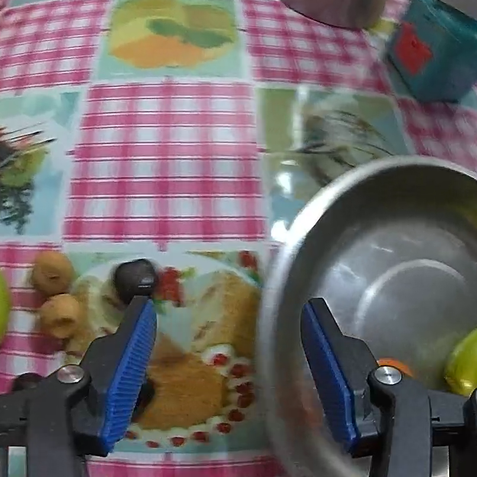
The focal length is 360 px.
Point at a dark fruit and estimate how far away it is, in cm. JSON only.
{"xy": [135, 275], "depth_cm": 18.0}
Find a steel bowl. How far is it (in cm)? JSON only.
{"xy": [396, 166], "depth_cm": 20.4}
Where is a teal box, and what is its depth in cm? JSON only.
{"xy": [444, 52], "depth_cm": 22.4}
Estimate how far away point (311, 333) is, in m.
0.10
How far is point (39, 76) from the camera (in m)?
0.25
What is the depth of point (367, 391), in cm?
7.1
